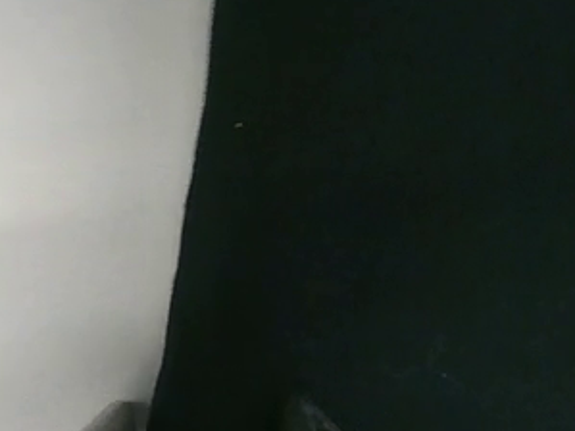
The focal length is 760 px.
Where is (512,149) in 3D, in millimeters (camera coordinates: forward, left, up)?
(156, -44, 13)

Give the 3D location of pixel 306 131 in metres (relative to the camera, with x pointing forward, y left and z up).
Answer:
(0.139, -0.003, 0.015)

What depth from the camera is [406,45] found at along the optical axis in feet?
0.466

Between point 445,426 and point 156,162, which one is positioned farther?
point 445,426

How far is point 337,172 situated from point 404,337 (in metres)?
0.039

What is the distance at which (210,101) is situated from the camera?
134mm

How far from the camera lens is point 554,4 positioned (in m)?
0.150

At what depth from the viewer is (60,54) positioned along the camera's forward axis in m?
0.125

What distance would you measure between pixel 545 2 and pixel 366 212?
0.050m

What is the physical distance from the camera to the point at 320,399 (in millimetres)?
155

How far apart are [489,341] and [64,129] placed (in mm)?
100

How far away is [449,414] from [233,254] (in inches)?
2.59

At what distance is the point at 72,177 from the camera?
0.426 ft

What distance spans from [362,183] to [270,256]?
0.022 meters

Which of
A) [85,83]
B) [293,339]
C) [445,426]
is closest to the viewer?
[85,83]

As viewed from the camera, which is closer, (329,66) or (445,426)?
(329,66)

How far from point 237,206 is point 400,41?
0.136ft

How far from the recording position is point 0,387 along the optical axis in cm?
13.4

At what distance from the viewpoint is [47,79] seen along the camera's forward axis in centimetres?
12.5

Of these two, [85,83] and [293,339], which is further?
[293,339]

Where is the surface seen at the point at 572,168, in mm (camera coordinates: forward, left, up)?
(162, -59, 9)

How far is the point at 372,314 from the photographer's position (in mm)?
154

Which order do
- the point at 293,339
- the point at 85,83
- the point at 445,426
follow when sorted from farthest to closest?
1. the point at 445,426
2. the point at 293,339
3. the point at 85,83
